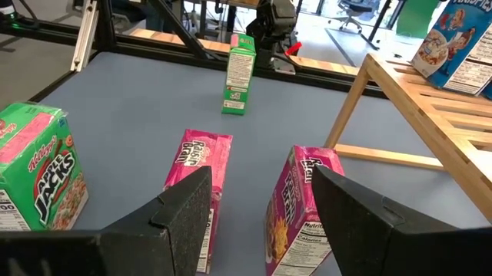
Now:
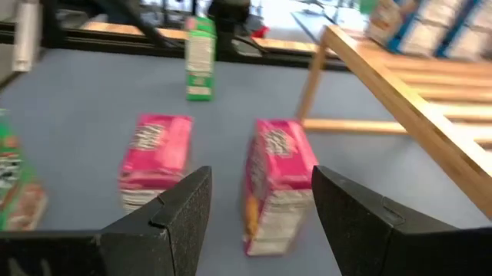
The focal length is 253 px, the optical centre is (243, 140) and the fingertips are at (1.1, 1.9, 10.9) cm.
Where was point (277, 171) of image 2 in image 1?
[312, 200]
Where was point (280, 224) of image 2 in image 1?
[308, 253]
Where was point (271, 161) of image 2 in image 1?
[306, 189]
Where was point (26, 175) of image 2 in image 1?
[75, 172]
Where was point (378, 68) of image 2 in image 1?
[423, 105]
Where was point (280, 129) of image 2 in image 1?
[317, 158]
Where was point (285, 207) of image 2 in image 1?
[317, 238]
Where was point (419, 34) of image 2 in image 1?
[470, 74]
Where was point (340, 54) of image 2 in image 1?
[382, 86]
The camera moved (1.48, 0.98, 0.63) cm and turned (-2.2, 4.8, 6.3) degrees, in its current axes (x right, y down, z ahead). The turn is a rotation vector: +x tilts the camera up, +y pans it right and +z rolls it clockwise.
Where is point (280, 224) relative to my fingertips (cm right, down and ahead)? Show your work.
In image 1: (308, 253)
Lens distortion: small
Corrected for the turn = (308, 253) rotated by (2.2, -4.8, -6.3) degrees = (296, 233)
Shift in x = 296 - 280 = 16 px
Pixels from centre = 296 - 243 = 53 px
Depth = (focal length * move right - pixels from centre * move ahead) / shift = (253 * 1.48 - 53 * 0.63) / 16 = (374.44 - 33.39) / 16 = 341.05 / 16 = 21.3 cm
Right of the camera = (x - centre x) * depth / focal length = (280 - 243) * 21.3 / 253 = 3.1 cm
Down from the camera = (y - centre y) * depth / focal length = (224 - 140) * 21.3 / 253 = 7.1 cm
Offset = (right, down, depth) - fingertips = (3.1, 7.1, 21.3) - (1.1, 1.9, 10.9) = (2.0, 5.2, 10.4) cm
If I closed now, would that point be between the fingertips? no
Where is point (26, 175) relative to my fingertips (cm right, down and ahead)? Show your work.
In image 1: (75, 172)
Lens distortion: small
Corrected for the turn = (75, 172) rotated by (2.2, -4.8, -6.3) degrees = (48, 184)
Shift in x = 48 - 26 = 22 px
Pixels from centre = 48 - 243 = -195 px
Depth = (focal length * move right - pixels from centre * move ahead) / shift = (253 * 1.48 - (-195) * 0.63) / 22 = (374.44 - (-122.85)) / 22 = 497.29 / 22 = 22.6 cm
Right of the camera: about -19.7 cm
Down from the camera: about 3.3 cm
Offset = (right, down, depth) - fingertips = (-19.7, 3.3, 22.6) - (1.1, 1.9, 10.9) = (-20.8, 1.4, 11.7) cm
If I closed now, would that point be between the fingertips? no
